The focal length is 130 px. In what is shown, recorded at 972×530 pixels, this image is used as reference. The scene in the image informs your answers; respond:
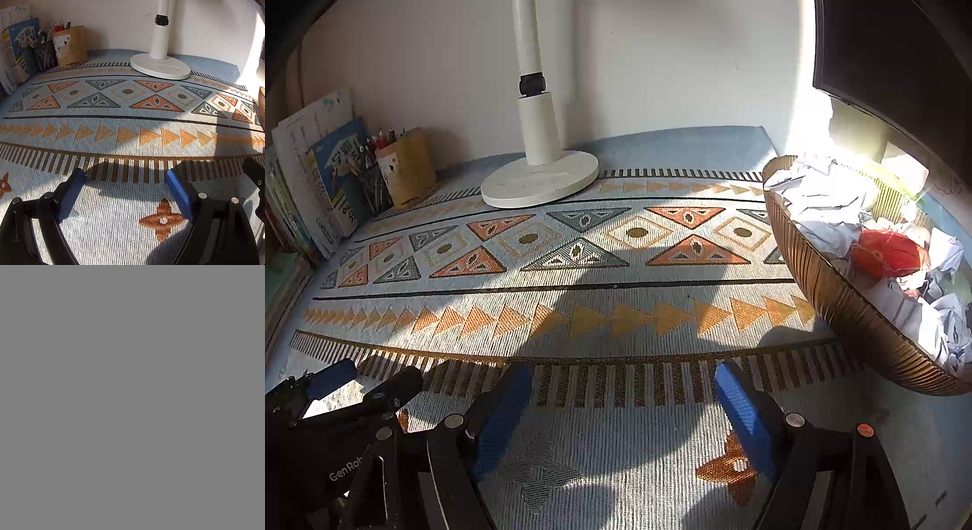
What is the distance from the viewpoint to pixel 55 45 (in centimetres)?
22.8

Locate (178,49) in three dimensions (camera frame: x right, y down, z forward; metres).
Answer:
(0.157, -0.272, 0.327)

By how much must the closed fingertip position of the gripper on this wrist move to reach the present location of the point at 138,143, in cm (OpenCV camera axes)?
(1.6, -2.6, 1.4)

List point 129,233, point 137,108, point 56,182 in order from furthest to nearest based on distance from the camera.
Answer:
point 137,108
point 56,182
point 129,233

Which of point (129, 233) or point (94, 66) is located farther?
point (94, 66)

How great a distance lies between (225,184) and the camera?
0.363 ft

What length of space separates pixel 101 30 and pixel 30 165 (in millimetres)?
399

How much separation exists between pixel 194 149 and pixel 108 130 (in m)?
0.110

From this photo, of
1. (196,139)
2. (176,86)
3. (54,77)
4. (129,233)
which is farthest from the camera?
(54,77)

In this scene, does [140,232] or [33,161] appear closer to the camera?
[140,232]

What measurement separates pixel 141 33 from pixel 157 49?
0.316 ft

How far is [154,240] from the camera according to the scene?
0.257ft

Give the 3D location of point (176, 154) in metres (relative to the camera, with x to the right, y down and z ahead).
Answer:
(0.051, 0.025, 0.136)

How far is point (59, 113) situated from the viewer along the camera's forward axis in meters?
0.169

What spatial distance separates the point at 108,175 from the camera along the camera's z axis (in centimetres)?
11.8

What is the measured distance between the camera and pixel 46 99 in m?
0.195

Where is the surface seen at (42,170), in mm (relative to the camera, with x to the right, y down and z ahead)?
(-103, 43, 111)

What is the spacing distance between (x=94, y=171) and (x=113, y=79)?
0.622 ft

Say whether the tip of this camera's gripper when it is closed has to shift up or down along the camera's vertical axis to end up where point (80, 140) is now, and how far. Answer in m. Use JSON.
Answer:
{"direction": "up", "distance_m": 0.029}

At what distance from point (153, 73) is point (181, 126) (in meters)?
0.138

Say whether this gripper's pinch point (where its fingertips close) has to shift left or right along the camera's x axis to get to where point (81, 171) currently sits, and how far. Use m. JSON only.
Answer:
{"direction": "left", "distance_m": 0.037}

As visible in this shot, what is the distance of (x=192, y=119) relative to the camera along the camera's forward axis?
174 millimetres

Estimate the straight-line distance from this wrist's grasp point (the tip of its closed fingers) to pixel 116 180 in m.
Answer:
0.018

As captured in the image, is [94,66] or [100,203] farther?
[94,66]

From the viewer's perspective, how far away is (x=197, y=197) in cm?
6.9

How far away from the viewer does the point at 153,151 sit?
13.7 cm

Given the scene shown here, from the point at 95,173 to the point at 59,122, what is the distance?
0.098 metres
